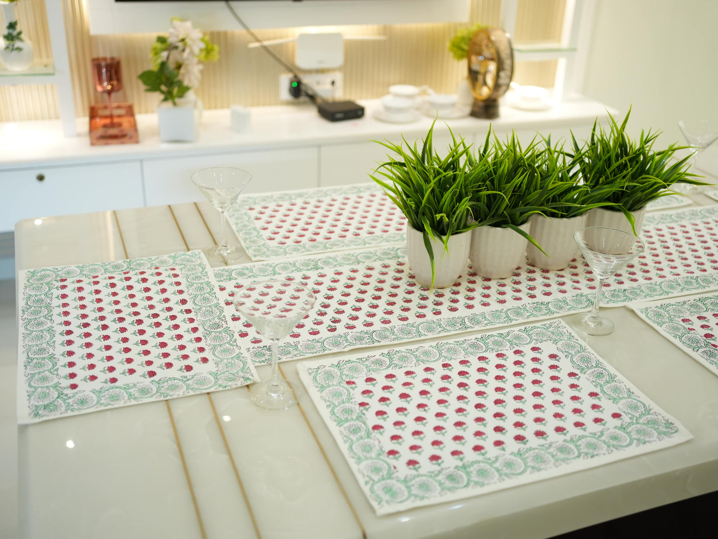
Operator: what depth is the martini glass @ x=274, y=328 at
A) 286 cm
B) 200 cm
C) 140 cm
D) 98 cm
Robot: C) 140 cm
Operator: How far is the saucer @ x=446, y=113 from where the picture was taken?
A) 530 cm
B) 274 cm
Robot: B) 274 cm
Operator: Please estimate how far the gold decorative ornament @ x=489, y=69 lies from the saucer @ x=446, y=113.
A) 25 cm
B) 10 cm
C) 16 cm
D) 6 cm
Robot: C) 16 cm
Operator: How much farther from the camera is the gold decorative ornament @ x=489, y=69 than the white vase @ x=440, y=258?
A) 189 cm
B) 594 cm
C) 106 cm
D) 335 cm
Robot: C) 106 cm
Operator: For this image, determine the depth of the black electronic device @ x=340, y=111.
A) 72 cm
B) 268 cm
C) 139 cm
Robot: B) 268 cm
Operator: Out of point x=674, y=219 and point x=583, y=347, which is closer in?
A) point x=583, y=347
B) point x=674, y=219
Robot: A) point x=583, y=347
